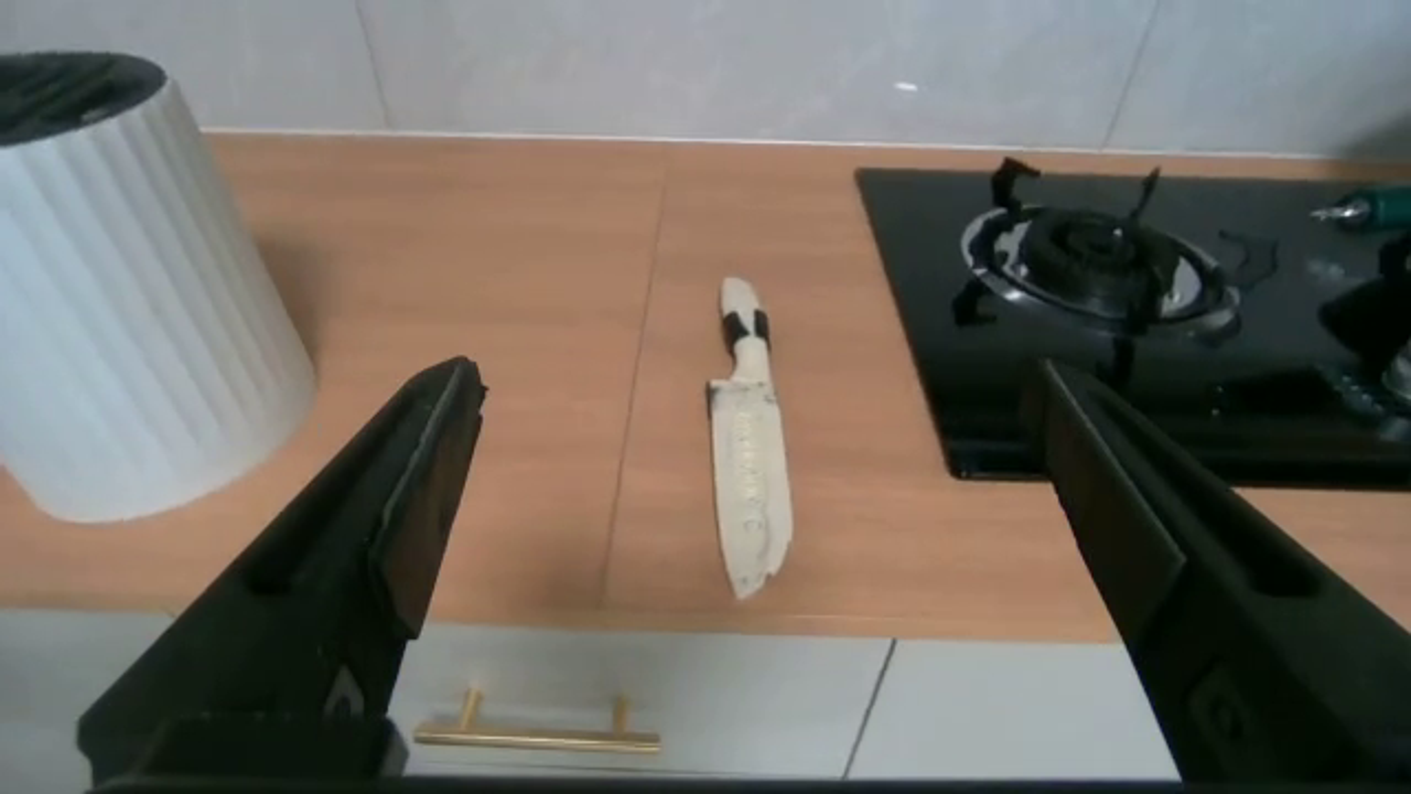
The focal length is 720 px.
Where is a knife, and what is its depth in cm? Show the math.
Pixel: (752, 508)
Opposite edges: (713, 440), (781, 435)
Span in the image = √((781 - 713)² + (440 - 435)²) = 68 px
Actual span ≈ 3.9 cm
Depth = focal length · actual span / span in the image = 720 · 3.9 / 68 = 41.3 cm
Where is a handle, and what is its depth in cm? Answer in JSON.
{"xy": [741, 312], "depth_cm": 49.5}
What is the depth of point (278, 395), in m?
0.42
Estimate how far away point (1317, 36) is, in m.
0.75
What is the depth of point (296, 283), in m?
0.53
